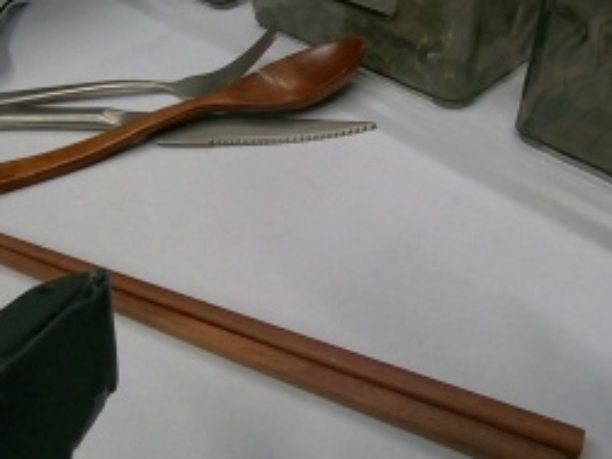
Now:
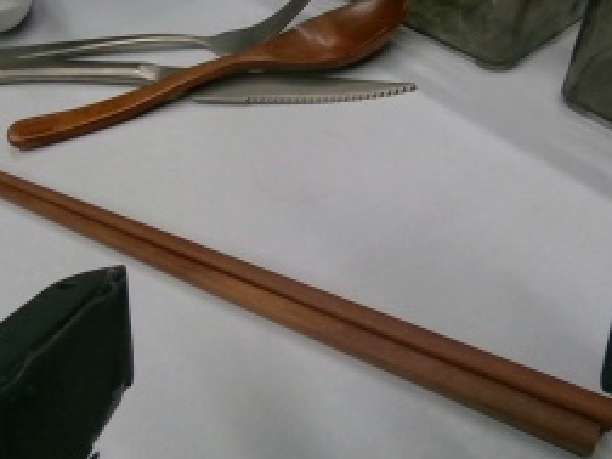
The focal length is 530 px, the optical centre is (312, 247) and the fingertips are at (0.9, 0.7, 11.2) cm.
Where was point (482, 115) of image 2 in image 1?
[440, 151]
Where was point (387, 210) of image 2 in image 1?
[351, 246]
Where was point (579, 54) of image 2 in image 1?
[528, 91]
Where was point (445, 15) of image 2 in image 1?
[402, 57]
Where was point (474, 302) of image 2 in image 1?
[439, 335]
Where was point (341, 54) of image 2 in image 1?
[302, 96]
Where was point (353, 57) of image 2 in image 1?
[314, 98]
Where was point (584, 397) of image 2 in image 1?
[549, 427]
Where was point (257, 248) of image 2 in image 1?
[221, 290]
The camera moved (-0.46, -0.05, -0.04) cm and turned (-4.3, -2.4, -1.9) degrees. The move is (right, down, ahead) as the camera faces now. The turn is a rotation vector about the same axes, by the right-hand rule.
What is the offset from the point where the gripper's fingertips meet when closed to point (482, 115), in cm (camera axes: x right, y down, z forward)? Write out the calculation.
Same point in image 1: (440, 151)
Lens distortion: small
Corrected for the turn = (440, 151) rotated by (4.3, 2.4, 1.9) degrees = (470, 113)
Shift in x = 470 - 482 = -12 px
Pixels from centre = 470 - 312 = 158 px
Depth = (focal length * move right - pixels from centre * move ahead) / shift = (530 * (-0.46) - 158 * (-0.04)) / (-12) = (-243.8 - (-6.32)) / (-12) = -237.48 / (-12) = 19.8 cm
Right of the camera = (x - centre x) * depth / focal length = (482 - 312) * 19.8 / 530 = 6.4 cm
Down from the camera = (y - centre y) * depth / focal length = (115 - 247) * 19.8 / 530 = -4.9 cm
From the fingertips = (right, down, depth) - fingertips = (6.4, -4.9, 19.8) - (0.9, 0.7, 11.2) = (5.5, -5.6, 8.6) cm
Would closing now pinch that exact spot? no
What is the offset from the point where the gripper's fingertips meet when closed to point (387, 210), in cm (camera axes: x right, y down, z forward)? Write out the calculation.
Same point in image 1: (351, 246)
Lens distortion: small
Corrected for the turn = (351, 246) rotated by (4.3, 2.4, 1.9) degrees = (374, 208)
Shift in x = 374 - 387 = -13 px
Pixels from centre = 374 - 312 = 62 px
Depth = (focal length * move right - pixels from centre * move ahead) / shift = (530 * (-0.46) - 62 * (-0.04)) / (-13) = (-243.8 - (-2.48)) / (-13) = -241.32 / (-13) = 18.6 cm
Right of the camera = (x - centre x) * depth / focal length = (387 - 312) * 18.6 / 530 = 2.6 cm
Down from the camera = (y - centre y) * depth / focal length = (210 - 247) * 18.6 / 530 = -1.3 cm
From the fingertips = (right, down, depth) - fingertips = (2.6, -1.3, 18.6) - (0.9, 0.7, 11.2) = (1.7, -2.0, 7.4) cm
Would closing now pinch that exact spot? no
